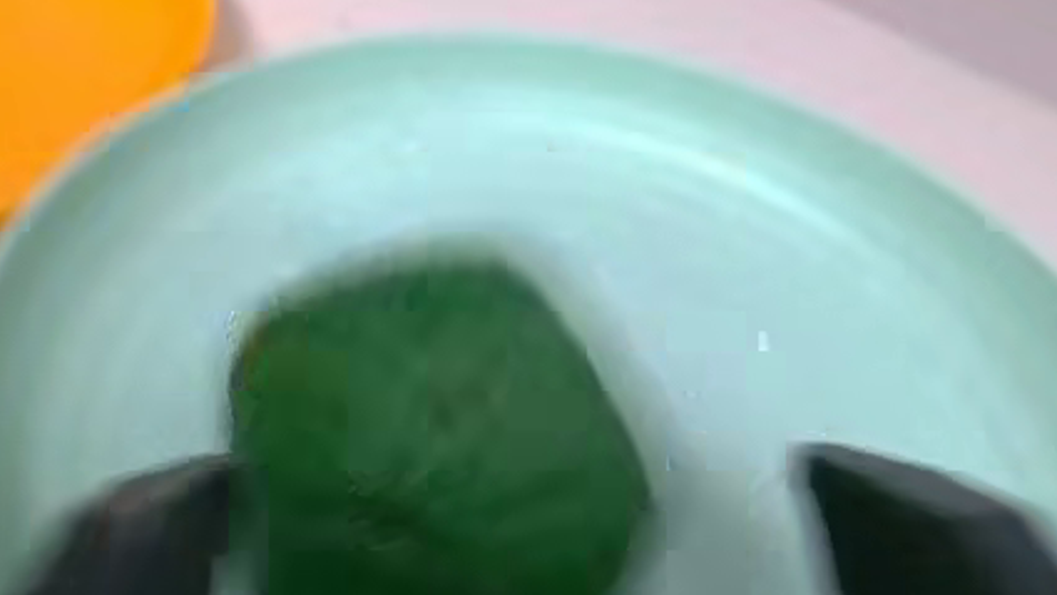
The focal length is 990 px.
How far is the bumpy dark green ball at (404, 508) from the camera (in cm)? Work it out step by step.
True size ≈ 4.4 cm
Opposite edges: (255, 536), (639, 465)
Size in pixels = √((639 − 255)² + (536 − 465)²) = 391 px
Depth = focal length × true size / size in pixels = 990 × 4.4 / 391 = 11.1 cm
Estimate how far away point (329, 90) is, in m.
0.207
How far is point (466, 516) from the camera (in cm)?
10.3
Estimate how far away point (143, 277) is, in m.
0.173
